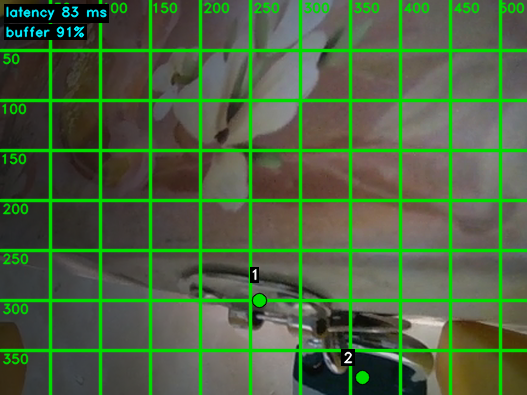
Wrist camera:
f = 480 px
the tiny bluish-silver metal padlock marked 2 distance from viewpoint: 7.8 cm
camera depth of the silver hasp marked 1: 6.4 cm
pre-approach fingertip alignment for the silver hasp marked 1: right by 0.3 cm; up by 2.8 cm
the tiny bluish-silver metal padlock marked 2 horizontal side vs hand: right
